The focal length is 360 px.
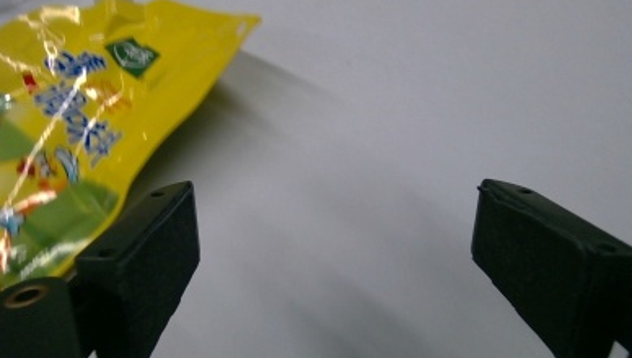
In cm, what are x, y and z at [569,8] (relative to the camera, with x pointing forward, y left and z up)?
(25.2, -17.9, 12.0)

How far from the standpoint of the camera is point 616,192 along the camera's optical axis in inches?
6.84

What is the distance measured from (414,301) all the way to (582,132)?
0.136 m

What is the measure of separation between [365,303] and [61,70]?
0.694ft

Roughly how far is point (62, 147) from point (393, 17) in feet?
0.727

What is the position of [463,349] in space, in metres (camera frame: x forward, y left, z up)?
(0.138, -0.056, -0.065)

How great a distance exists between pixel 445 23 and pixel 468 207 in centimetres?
14.3

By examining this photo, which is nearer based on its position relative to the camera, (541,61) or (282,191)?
(282,191)

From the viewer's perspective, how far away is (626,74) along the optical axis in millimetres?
216

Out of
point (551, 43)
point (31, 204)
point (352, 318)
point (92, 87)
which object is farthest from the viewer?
point (551, 43)

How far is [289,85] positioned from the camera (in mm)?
212

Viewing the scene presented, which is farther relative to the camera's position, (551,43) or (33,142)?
(551,43)

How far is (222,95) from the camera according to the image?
208 mm

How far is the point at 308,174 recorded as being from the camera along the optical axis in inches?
7.05

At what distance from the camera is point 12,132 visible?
0.186 metres

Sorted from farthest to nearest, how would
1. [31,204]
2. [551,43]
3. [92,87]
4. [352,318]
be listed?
[551,43] → [92,87] → [31,204] → [352,318]

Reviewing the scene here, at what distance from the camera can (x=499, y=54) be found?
0.744 feet

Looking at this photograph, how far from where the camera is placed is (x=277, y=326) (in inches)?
5.56

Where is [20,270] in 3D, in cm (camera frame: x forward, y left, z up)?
(15.1, 13.0, -4.0)

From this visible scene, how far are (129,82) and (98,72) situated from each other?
21 mm

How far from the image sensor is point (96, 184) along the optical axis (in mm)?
172

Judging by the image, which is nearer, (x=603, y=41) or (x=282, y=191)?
(x=282, y=191)

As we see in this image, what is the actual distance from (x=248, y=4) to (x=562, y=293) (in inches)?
10.19
